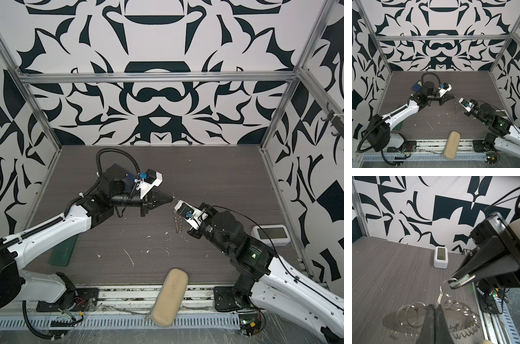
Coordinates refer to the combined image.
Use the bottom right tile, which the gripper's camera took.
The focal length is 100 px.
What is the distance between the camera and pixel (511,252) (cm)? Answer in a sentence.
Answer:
Measured from the camera, pixel (511,252) is 11.6 centimeters away.
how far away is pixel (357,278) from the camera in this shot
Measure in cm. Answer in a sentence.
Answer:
Along the camera's viewing axis, pixel (357,278) is 40.3 centimeters out.
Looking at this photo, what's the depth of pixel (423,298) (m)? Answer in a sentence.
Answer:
Relative to the camera, pixel (423,298) sits at a depth of 0.386 meters.
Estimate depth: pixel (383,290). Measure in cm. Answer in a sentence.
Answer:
The camera sees pixel (383,290) at a depth of 38.4 centimeters.
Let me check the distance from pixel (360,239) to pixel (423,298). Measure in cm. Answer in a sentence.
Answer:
The distance from pixel (360,239) to pixel (423,298) is 56.7 centimeters.
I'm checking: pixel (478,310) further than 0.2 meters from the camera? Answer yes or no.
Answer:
yes
